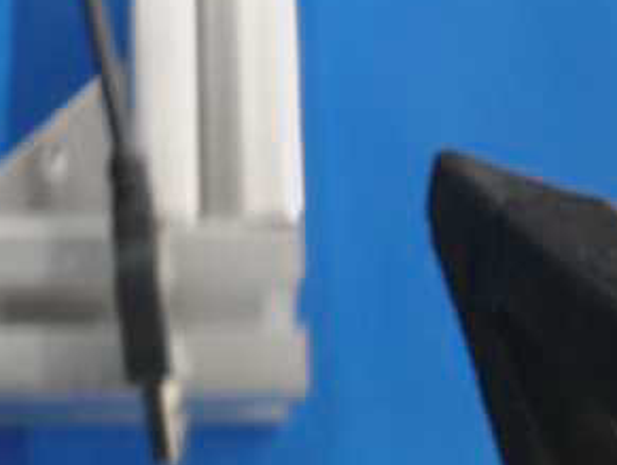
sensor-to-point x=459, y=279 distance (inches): 5.7
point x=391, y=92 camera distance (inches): 11.0
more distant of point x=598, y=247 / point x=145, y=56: point x=145, y=56
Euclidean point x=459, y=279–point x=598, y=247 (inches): 1.3
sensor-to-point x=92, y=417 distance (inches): 9.4
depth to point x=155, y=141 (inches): 9.5
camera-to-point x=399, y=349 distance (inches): 10.4
